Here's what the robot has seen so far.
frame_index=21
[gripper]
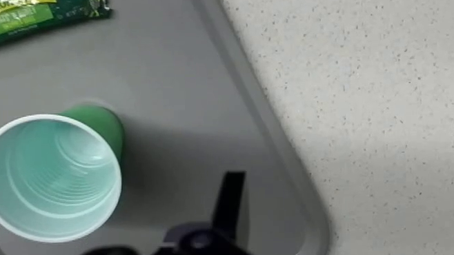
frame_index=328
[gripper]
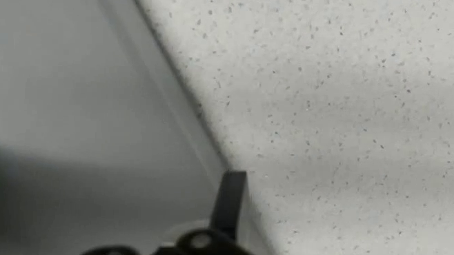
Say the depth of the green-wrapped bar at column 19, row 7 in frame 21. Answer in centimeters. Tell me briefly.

It's about 42.5 cm away.

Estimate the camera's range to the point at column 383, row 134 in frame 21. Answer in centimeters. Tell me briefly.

48.2 cm or so.

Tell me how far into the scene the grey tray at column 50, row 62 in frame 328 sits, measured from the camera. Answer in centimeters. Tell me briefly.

Looks like 31.8 cm.

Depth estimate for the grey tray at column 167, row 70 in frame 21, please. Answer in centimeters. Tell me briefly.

It's 46.1 cm away.

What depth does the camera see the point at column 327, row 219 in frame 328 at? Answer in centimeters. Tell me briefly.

I'd say 38.0 cm.

